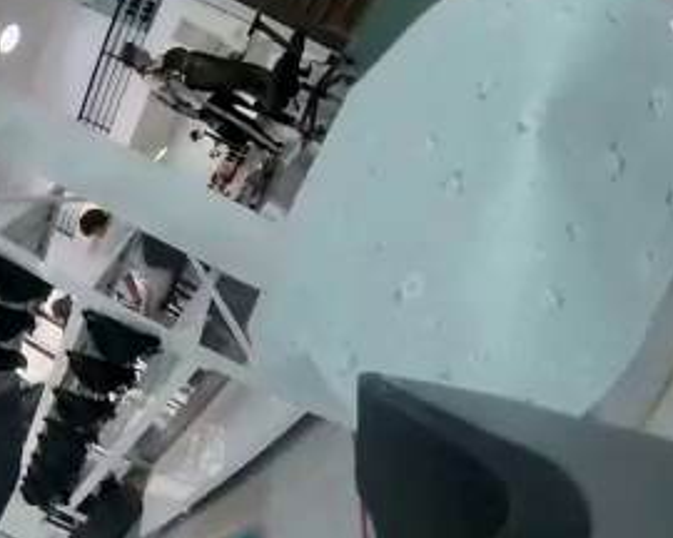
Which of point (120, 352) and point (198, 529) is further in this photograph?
point (198, 529)

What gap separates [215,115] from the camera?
8.268ft

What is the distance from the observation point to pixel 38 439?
1.43 meters

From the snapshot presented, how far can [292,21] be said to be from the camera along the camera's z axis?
2735mm

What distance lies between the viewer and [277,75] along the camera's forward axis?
2.17 meters

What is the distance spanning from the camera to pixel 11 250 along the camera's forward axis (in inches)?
35.90

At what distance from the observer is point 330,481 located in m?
1.34

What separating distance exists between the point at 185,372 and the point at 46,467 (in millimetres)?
1186

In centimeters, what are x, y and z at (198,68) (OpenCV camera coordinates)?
(-78.4, -124.9, 203.1)

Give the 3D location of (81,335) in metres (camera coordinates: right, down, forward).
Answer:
(-0.859, 0.270, 1.124)

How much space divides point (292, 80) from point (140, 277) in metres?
1.81

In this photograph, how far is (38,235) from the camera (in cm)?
140.4

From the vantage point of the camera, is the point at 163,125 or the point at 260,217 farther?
the point at 163,125

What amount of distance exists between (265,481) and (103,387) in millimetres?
893

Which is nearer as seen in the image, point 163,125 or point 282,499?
point 282,499

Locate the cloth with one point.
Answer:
(514, 188)

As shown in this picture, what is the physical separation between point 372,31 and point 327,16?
39.46 inches

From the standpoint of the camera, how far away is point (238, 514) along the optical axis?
168.4 cm
